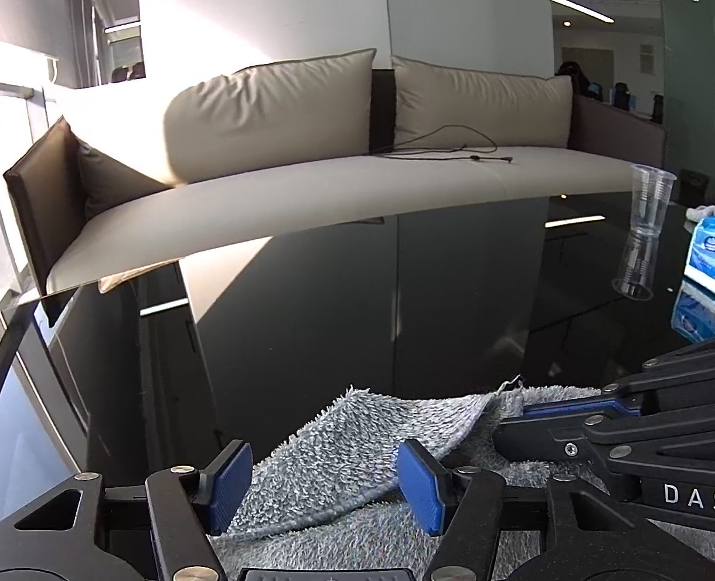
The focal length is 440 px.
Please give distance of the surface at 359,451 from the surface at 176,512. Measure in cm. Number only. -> 10.9
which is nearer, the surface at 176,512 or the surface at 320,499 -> surface at 176,512
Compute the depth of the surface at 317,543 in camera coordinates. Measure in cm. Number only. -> 13.8
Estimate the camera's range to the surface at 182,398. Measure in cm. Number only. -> 26.2
